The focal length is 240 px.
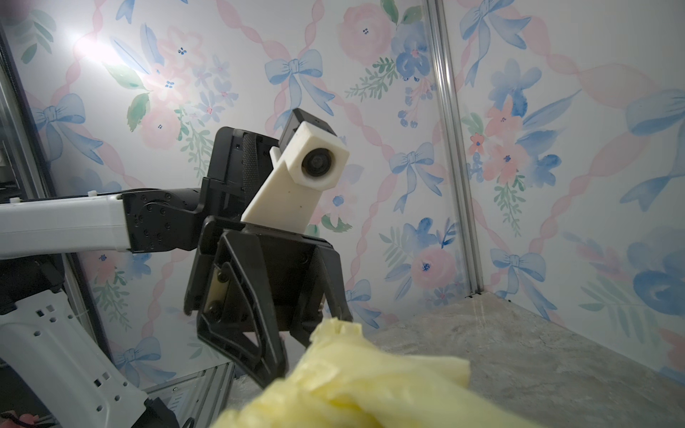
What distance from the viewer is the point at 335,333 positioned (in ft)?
0.295

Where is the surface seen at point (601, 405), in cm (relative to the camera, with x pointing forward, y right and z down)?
(34.5, 39.4, 25.6)

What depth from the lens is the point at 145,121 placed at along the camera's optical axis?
54.5 centimetres

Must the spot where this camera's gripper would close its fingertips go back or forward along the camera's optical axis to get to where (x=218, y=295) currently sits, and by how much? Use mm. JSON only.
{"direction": "forward", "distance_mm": 46}

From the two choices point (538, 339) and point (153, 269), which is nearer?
point (538, 339)

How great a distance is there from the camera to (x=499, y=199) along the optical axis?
0.599m

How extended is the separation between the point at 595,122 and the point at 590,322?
34.8cm

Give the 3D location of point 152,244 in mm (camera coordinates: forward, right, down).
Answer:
(226, -165, 26)

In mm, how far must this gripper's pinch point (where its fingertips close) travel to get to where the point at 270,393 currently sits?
33

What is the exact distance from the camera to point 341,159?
0.510ft

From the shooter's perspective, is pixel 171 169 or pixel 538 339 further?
pixel 171 169

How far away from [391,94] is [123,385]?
74.8 cm

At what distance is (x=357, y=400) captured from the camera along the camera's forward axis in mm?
62

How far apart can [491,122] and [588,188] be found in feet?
0.754

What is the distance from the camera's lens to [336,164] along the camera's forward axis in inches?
6.13

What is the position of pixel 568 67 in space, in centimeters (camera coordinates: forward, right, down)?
(41.3, 41.5, -23.6)

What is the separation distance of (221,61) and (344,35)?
0.305 m

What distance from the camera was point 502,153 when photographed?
56.2cm

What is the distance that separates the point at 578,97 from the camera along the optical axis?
0.409 metres

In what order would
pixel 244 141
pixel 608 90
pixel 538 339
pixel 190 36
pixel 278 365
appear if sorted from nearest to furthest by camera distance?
pixel 278 365
pixel 244 141
pixel 608 90
pixel 538 339
pixel 190 36

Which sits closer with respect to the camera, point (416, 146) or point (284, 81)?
point (284, 81)

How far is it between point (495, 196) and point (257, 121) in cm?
62.1

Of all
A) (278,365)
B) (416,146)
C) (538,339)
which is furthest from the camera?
(416,146)

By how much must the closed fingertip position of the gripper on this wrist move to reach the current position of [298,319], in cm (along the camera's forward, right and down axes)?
(7.8, -2.2, 2.0)

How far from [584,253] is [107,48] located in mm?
1048

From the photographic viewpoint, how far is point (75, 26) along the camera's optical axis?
0.510 metres

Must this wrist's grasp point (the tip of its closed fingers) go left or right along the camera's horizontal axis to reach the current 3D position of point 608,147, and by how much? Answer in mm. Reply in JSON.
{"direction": "right", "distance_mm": 456}
